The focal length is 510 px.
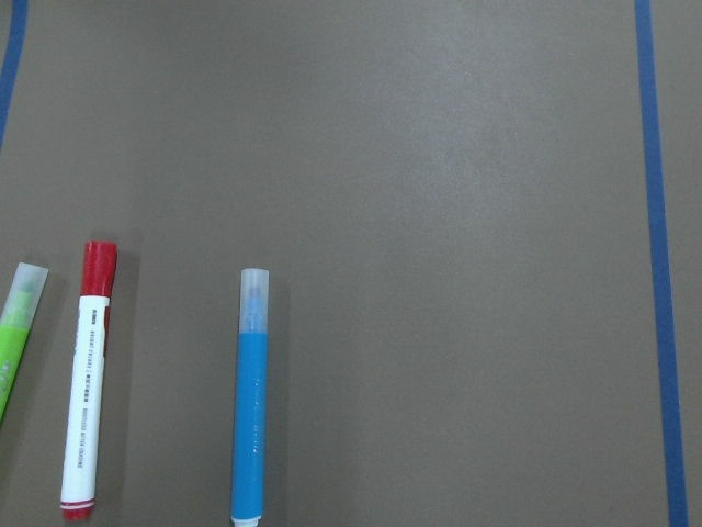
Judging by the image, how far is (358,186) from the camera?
303 mm

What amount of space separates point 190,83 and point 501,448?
28.3 centimetres

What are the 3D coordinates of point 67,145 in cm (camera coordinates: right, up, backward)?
(-17.4, 7.1, -30.9)

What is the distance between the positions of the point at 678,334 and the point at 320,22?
0.285 m

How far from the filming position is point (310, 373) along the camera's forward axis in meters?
0.280

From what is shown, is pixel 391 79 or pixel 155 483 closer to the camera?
pixel 155 483

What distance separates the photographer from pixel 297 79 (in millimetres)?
317

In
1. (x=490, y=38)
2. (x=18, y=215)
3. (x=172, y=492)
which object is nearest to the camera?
(x=172, y=492)

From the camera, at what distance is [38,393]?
27.9 cm

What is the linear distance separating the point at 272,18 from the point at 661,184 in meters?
0.262

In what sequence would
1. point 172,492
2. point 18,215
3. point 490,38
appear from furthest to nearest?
1. point 490,38
2. point 18,215
3. point 172,492

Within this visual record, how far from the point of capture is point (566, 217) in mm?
298

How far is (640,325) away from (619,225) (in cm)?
5.9

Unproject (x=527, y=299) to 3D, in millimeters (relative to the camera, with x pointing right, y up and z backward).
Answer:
(100, -21, -288)

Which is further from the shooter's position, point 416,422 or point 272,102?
point 272,102

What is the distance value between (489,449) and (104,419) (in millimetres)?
209

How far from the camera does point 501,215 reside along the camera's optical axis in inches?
11.75

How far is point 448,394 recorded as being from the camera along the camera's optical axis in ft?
0.910

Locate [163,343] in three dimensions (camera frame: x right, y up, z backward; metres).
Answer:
(-0.105, -0.046, -0.285)

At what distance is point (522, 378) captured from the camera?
27.9cm

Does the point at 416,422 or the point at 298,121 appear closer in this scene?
the point at 416,422

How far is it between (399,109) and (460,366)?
0.158m

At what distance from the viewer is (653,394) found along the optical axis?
277 mm
